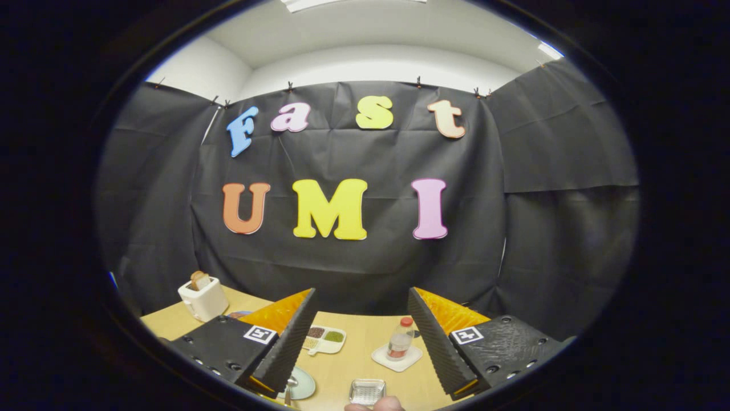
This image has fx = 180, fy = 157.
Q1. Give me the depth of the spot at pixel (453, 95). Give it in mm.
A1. 824

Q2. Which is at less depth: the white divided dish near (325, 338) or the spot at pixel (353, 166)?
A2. white divided dish near (325, 338)

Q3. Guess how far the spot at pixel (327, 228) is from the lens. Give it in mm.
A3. 770

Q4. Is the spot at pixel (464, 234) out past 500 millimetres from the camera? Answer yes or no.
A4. yes

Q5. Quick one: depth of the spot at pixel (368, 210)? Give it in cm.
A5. 77.8

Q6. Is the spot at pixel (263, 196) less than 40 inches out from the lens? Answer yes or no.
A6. yes

